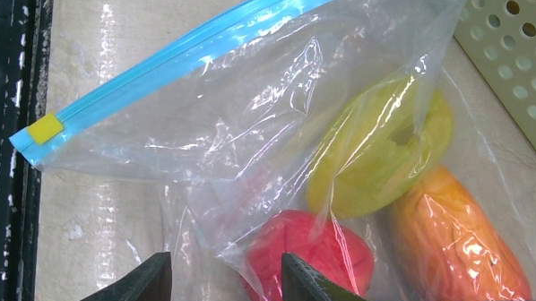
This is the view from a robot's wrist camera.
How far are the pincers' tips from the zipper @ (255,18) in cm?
about 9.6 cm
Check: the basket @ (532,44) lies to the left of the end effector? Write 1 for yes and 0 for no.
0
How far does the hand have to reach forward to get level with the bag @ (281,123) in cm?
about 11.6 cm
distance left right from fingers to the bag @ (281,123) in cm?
3.6 cm to the right
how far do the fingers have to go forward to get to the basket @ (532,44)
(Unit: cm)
about 11.1 cm
